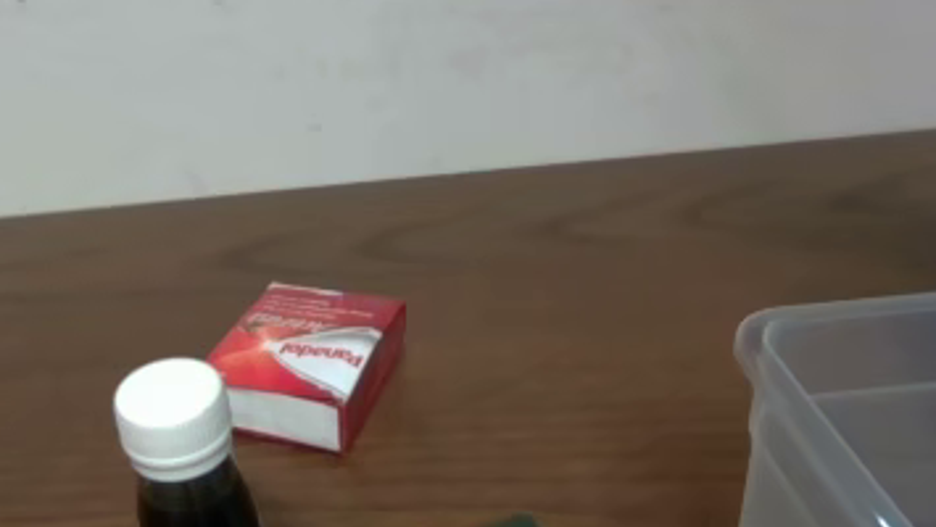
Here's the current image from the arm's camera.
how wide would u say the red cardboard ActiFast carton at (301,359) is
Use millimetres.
76mm.

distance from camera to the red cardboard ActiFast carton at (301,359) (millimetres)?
372mm.

